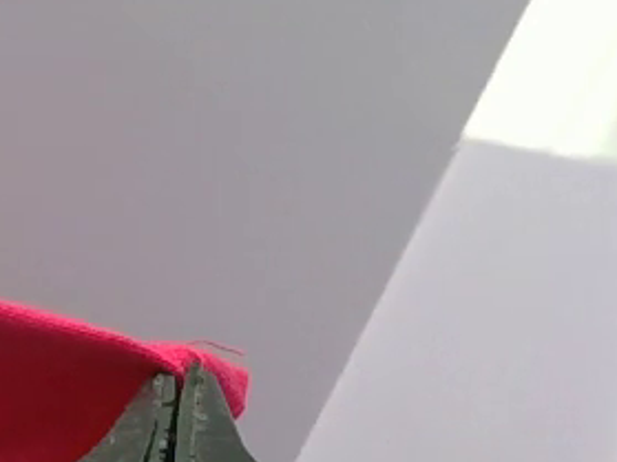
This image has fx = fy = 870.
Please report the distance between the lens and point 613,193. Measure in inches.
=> 26 in
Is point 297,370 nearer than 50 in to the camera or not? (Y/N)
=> Y
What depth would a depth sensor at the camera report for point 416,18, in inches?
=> 30 in
